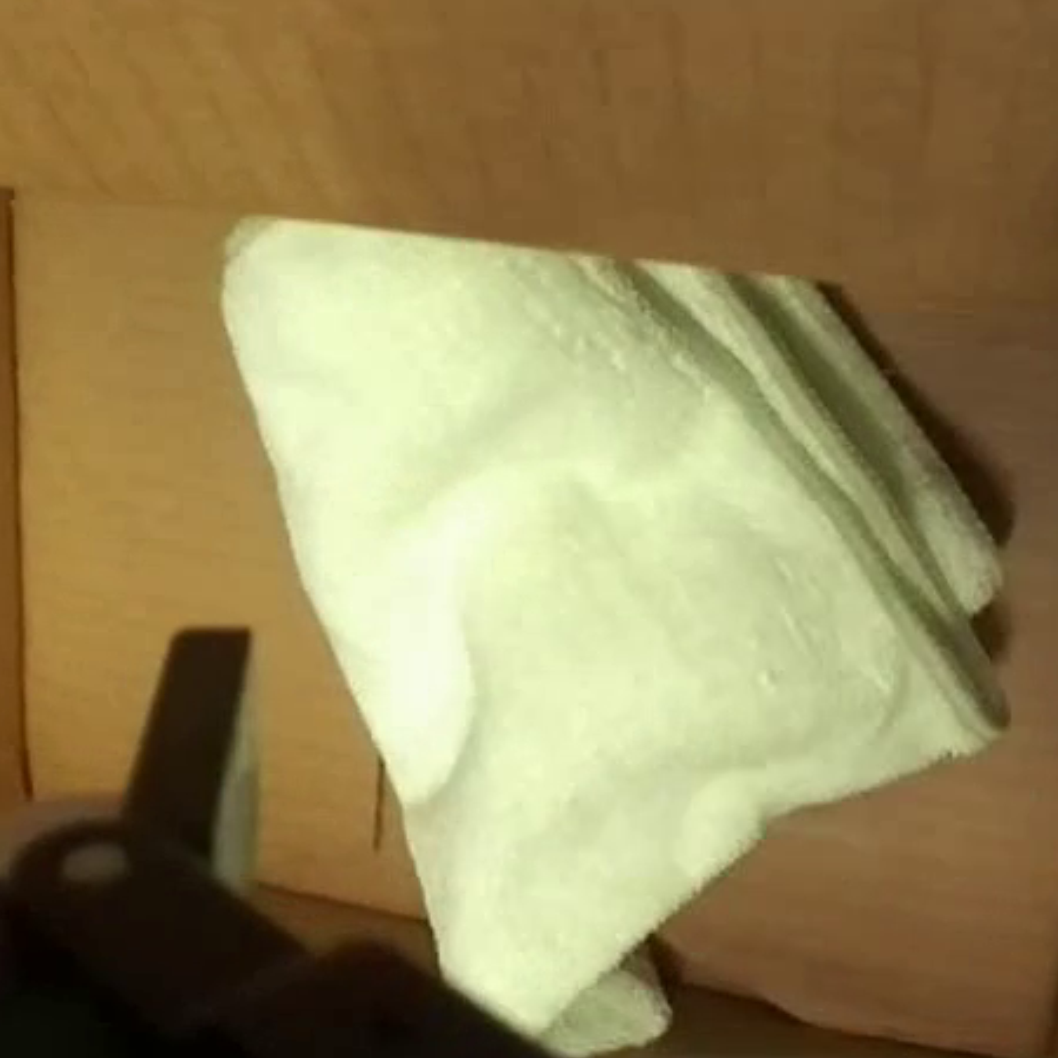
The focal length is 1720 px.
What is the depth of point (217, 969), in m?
0.10
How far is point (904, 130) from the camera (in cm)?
17.6
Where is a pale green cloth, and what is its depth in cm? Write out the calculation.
Location: (626, 539)
Edge pixels: (342, 670), (977, 443)
Apparent size = √((977 − 342)² + (670 − 443)²) = 674 px
Physical size ≈ 15.2 cm
Depth = focal length × physical size ÷ apparent size = 1720 × 15.2 ÷ 674 = 38.8 cm
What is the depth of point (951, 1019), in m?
0.41
